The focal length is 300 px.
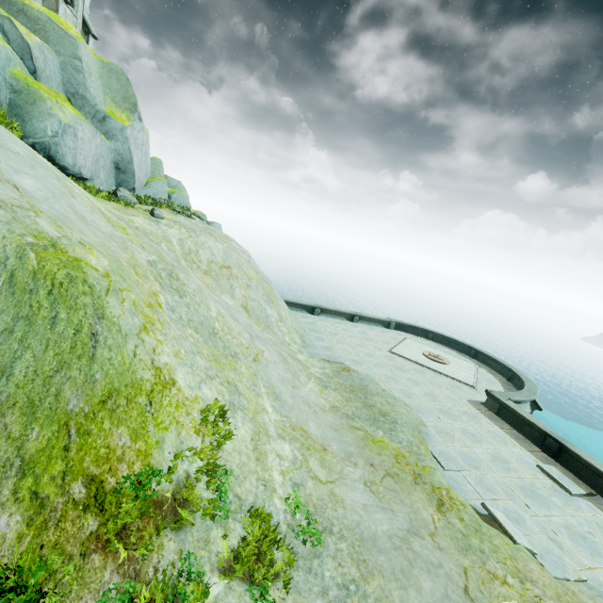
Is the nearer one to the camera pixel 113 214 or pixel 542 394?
pixel 113 214

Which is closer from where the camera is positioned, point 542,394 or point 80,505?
point 80,505

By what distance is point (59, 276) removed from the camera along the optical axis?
4.75 meters

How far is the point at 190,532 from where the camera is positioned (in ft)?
16.8

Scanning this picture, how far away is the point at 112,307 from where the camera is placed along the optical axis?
5.50 m

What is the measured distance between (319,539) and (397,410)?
735 centimetres

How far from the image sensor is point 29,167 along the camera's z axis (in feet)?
21.5

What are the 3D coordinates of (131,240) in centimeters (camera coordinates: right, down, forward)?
(-458, -164, 812)

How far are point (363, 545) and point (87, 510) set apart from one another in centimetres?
532

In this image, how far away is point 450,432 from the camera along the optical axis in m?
13.0

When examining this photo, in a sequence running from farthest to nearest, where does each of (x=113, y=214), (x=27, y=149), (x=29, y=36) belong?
1. (x=29, y=36)
2. (x=113, y=214)
3. (x=27, y=149)

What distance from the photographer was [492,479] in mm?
10680

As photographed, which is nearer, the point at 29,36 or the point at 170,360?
the point at 170,360

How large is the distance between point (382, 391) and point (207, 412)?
32.2 feet

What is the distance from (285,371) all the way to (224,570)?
6776 mm

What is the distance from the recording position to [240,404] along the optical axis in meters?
7.73

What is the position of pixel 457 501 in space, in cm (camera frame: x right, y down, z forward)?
(436, 560, 844)

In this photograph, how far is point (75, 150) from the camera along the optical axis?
43.9ft

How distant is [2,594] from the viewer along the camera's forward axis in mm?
3451

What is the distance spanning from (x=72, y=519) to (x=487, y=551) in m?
8.63

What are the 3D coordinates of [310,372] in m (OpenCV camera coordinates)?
(0.40, 3.21, 13.62)

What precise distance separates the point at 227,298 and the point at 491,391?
14.9m

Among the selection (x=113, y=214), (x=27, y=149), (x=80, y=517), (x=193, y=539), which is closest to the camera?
(x=80, y=517)
